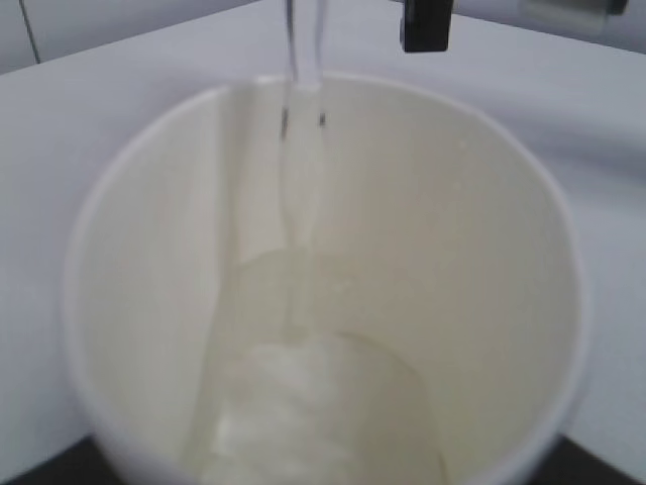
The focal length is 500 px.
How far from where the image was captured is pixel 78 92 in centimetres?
33.3

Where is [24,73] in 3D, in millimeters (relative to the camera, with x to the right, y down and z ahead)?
(-211, -108, 354)

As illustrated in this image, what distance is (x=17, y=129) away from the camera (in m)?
0.287

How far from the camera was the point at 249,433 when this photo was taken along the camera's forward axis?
11.5 centimetres

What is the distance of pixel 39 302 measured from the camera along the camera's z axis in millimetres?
182

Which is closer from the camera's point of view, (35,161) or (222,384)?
(222,384)

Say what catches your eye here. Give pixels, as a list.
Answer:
- cup (151, 254)
- stream (302, 131)

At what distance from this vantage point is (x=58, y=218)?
222 mm

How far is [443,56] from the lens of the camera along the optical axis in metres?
0.451

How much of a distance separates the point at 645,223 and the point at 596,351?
10.3 centimetres

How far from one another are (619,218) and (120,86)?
0.318 metres

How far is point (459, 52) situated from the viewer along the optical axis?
1.529 ft

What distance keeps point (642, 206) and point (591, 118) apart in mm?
117

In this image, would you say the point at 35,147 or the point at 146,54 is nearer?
the point at 35,147

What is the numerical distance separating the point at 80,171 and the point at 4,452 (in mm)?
153

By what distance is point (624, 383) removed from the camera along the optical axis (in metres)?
0.169

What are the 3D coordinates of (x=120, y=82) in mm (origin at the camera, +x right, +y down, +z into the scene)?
(-142, -101, 352)

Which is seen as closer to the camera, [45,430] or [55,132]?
[45,430]
